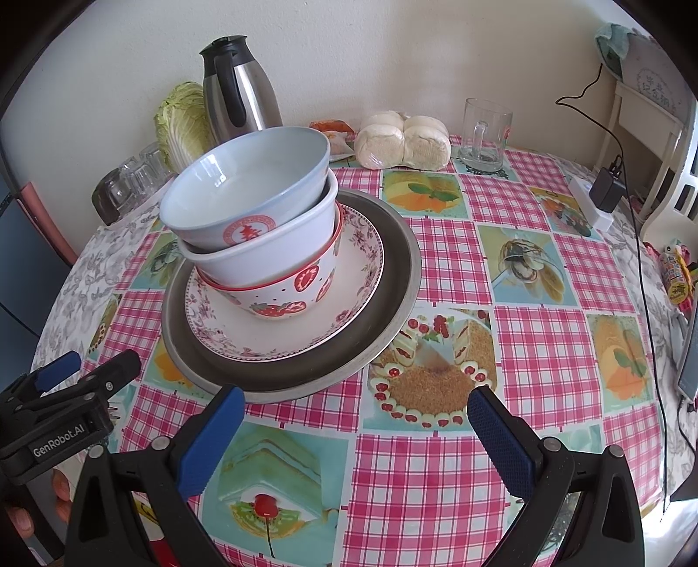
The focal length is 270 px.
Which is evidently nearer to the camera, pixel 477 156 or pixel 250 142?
pixel 250 142

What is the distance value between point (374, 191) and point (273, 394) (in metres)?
0.304

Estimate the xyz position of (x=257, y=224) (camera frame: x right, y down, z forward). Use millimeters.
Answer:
(-47, -40, 120)

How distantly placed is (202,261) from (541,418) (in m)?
0.281

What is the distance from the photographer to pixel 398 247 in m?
0.215

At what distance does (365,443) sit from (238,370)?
0.363 feet

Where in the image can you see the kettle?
(237, 83)

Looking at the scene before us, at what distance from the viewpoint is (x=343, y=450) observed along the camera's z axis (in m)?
0.188

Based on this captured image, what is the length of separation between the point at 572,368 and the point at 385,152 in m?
0.374

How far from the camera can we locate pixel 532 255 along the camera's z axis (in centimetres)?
27.2

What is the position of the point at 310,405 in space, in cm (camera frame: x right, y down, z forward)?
(-3.6, 8.1, 21.0)

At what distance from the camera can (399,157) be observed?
14.17 inches

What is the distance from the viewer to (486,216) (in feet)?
1.018

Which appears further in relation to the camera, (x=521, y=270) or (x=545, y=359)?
(x=521, y=270)

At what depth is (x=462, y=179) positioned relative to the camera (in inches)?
14.11

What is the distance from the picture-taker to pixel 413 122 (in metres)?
0.348

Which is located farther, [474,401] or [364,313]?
[364,313]

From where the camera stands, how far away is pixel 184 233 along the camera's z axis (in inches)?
4.49
